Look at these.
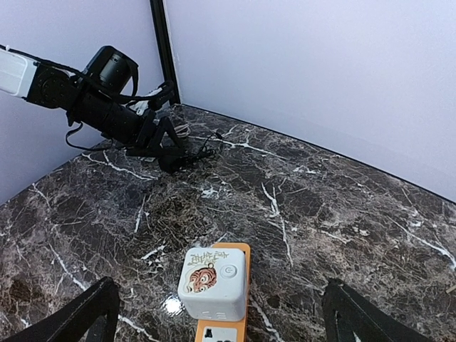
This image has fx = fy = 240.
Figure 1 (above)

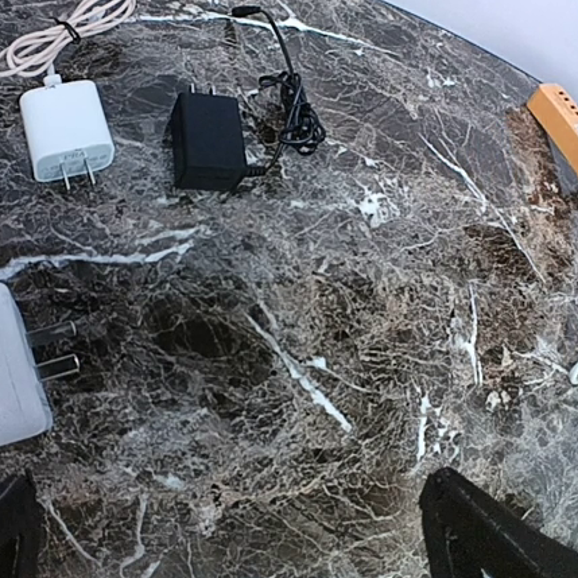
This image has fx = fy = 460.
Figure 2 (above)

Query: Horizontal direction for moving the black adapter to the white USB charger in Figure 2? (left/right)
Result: left
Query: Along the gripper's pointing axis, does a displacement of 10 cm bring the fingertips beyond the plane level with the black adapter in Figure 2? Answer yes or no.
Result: No.
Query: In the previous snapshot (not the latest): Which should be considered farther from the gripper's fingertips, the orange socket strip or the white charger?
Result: orange socket strip
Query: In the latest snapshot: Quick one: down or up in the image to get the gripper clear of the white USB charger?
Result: down
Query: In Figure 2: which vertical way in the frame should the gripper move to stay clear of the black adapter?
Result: down
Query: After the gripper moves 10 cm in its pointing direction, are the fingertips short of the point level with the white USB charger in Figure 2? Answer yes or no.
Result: Yes.
